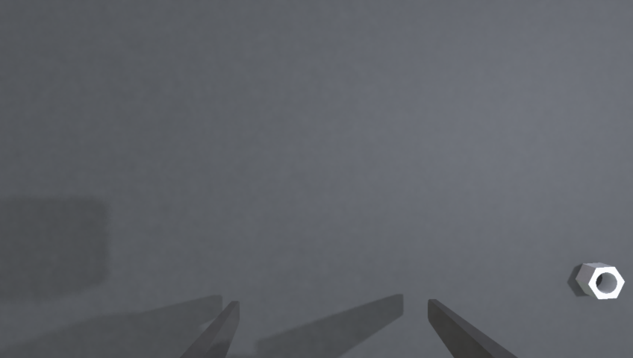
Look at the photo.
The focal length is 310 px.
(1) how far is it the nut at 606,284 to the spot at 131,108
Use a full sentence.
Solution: distance from the nut at 606,284 to the spot at 131,108 is roughly 21.7 centimeters
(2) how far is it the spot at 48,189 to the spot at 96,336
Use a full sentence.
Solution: distance from the spot at 48,189 to the spot at 96,336 is roughly 6.7 centimeters
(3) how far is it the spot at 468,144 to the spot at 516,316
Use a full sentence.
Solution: distance from the spot at 468,144 to the spot at 516,316 is roughly 7.8 centimeters
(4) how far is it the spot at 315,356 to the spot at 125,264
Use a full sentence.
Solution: distance from the spot at 315,356 to the spot at 125,264 is roughly 9.2 centimeters
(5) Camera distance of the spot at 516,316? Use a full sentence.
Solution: In camera coordinates, the spot at 516,316 has a depth of 13.5 centimeters.
